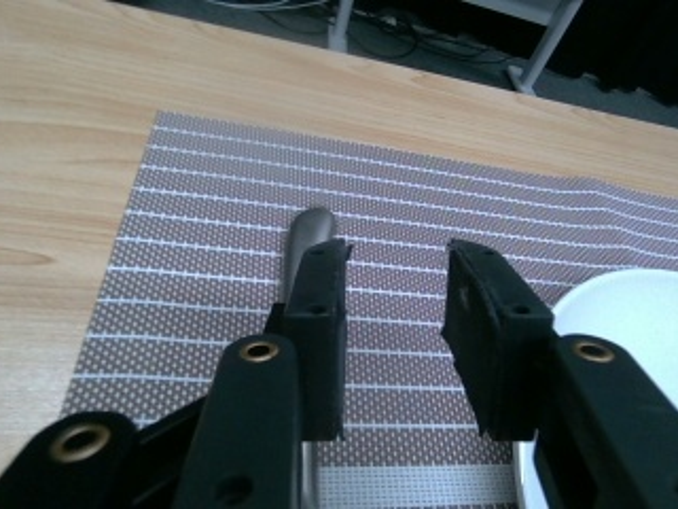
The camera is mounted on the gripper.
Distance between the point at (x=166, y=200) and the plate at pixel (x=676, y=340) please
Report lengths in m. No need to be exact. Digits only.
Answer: 0.21
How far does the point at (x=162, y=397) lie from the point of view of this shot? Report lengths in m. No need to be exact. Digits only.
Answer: 0.13
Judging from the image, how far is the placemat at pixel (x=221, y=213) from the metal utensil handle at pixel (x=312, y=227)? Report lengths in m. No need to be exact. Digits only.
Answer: 0.04
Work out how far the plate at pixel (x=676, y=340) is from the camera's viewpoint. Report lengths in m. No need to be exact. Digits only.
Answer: 0.19
